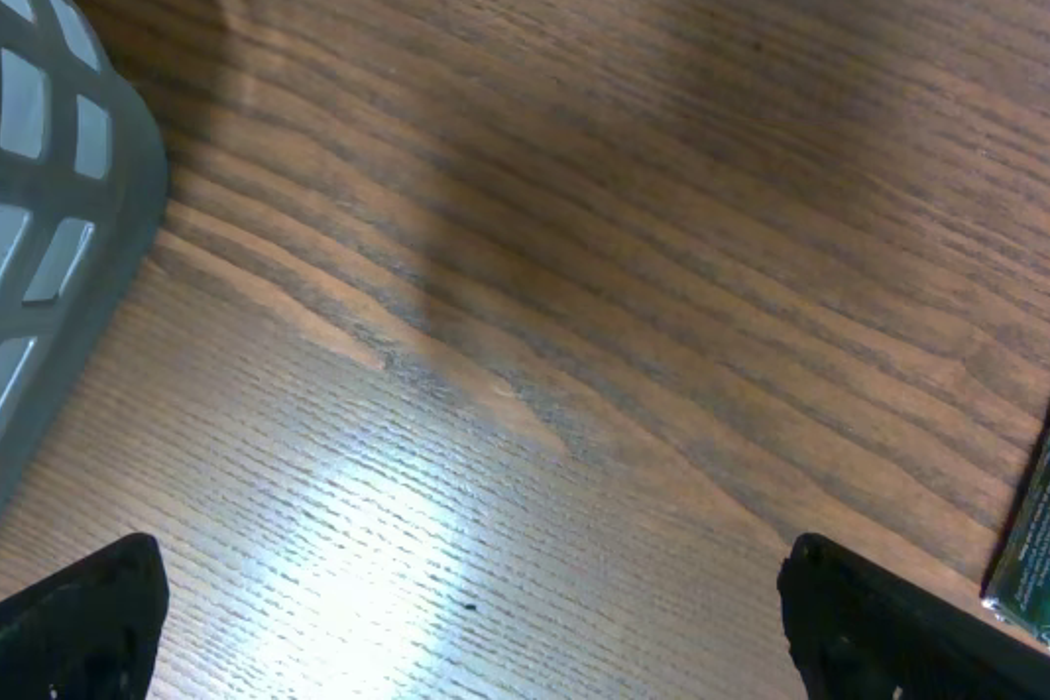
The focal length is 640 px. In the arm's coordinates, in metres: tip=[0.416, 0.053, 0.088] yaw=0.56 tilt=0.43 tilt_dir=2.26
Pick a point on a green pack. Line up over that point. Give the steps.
Green pack: pixel (1037, 598)
Spot straight below the gripper: (485, 449)
Gap right in the picture ≈ 0.150 m
Gap up in the picture ≈ -0.035 m
Picture right, in the arm's axes = (cos(yaw), sin(yaw)) = (cos(0.56), sin(0.56)) = (0.847, 0.531)
Picture up, in the arm's axes = (-sin(yaw), cos(yaw)) = (-0.531, 0.847)
Move = gap right × picture right + gap up × picture up = 0.150 × (0.847, 0.531) + (-0.035) × (-0.531, 0.847) = (0.146, 0.050) m
Goal = tip + move = (0.416, 0.053) + (0.146, 0.050) = (0.562, 0.103) m
Distance to move = √(0.146² + 0.050²) = 0.154 m
Lined up to begin with (within 0.02 m)? 0.154 ≥ 0.02, so no
